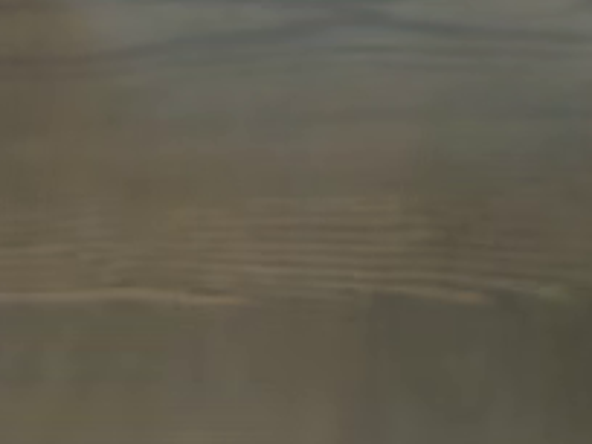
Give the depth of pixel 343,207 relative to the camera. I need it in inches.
25.9 inches.

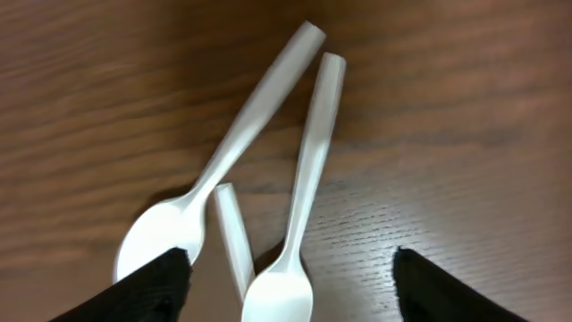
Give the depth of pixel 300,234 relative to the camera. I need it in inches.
6.0 inches.

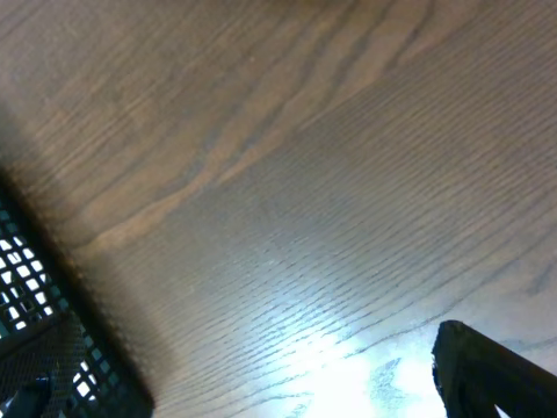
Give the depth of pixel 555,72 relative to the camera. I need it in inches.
9.5 inches.

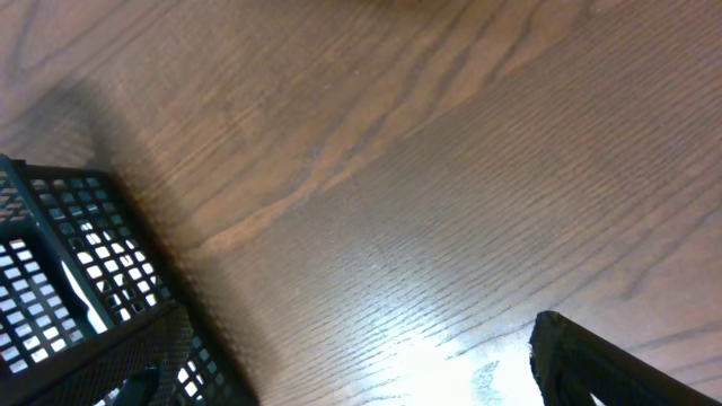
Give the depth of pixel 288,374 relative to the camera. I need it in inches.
12.5 inches.

